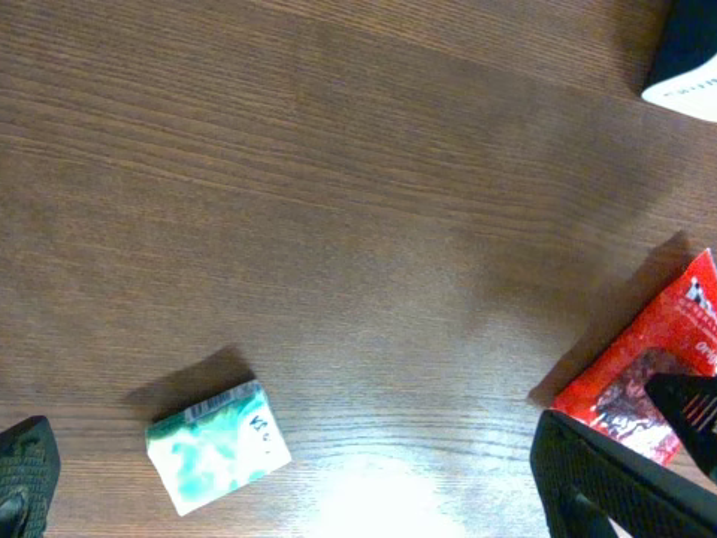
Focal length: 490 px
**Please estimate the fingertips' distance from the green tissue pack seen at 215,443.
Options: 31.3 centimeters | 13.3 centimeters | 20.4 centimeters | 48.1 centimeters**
20.4 centimeters

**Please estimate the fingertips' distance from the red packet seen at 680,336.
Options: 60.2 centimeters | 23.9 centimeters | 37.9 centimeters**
37.9 centimeters

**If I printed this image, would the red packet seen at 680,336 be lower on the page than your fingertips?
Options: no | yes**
no

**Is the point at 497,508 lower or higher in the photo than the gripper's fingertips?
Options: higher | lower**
lower

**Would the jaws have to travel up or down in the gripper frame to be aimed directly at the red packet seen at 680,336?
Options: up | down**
down

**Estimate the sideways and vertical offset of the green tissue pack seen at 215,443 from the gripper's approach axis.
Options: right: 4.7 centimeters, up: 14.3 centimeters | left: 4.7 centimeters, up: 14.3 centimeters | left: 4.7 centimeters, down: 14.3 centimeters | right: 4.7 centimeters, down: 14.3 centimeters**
left: 4.7 centimeters, down: 14.3 centimeters

